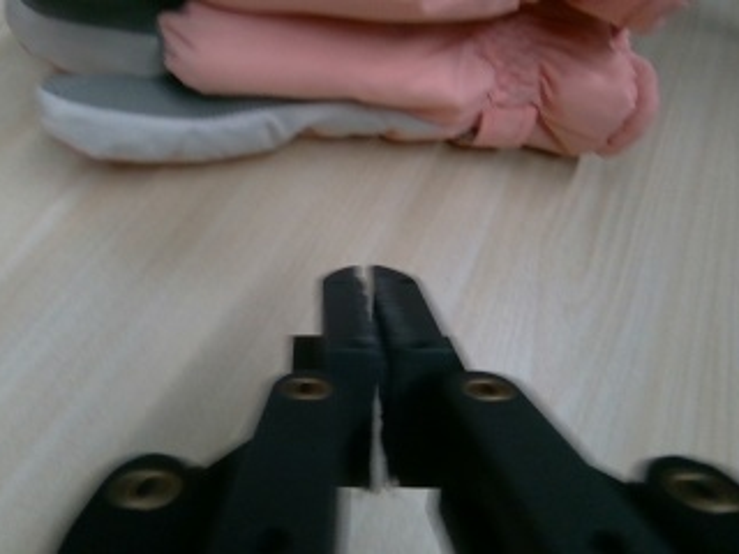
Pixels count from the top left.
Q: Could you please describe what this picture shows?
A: A black two-fingered gripper is closed above a light wood-grain surface, with a pile of padded pink and grey fabric items, which look like gloves, at the top of the view.
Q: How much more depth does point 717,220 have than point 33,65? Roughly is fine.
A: 62 mm.
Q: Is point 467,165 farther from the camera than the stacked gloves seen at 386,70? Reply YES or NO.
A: YES.
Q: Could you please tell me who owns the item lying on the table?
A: I'm sorry, but the photo can't tell me who owns it.
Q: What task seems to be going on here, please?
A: Possibly picking up or stacking gloves.
